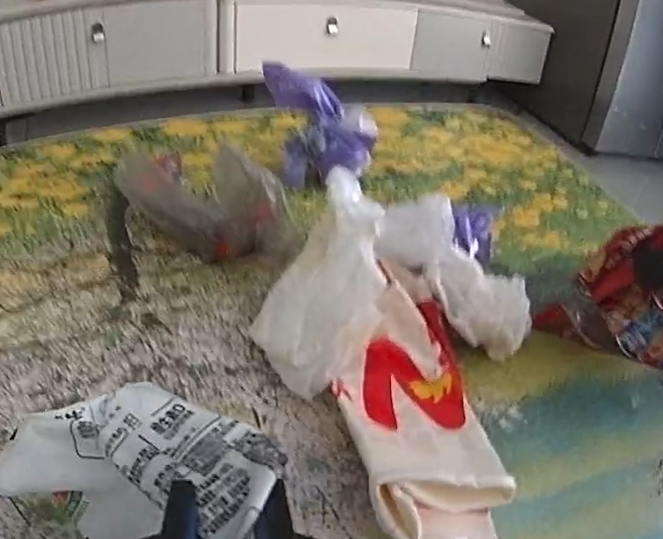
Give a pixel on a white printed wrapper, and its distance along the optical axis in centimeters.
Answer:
(146,455), 12.1 centimeters

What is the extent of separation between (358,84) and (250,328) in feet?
5.496

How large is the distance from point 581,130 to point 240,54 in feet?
3.879

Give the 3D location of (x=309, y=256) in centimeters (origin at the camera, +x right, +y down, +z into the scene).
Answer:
(-0.9, -0.5, 22.8)

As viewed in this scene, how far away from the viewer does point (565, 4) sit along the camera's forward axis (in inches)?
64.80

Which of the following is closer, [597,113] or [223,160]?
[223,160]

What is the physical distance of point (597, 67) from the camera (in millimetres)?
1605

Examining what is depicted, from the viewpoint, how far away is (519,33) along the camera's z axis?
1.683 metres

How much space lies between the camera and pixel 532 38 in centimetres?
171.4

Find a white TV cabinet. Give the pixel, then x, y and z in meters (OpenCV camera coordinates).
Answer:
(235, 33), at (-0.228, -0.639, 1.343)

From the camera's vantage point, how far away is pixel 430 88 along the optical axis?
6.105 ft

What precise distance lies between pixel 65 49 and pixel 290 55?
60.8cm

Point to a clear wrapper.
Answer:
(209, 200)

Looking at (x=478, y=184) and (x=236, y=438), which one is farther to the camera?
(x=478, y=184)

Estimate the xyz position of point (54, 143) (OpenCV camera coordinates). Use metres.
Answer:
(-0.208, -0.105, 0.372)

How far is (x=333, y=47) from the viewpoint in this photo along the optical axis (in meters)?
1.484

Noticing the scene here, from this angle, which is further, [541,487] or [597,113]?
[597,113]

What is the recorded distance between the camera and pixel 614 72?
1551 millimetres

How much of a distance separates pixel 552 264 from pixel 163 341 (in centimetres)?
23.7

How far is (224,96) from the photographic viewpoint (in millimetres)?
1595
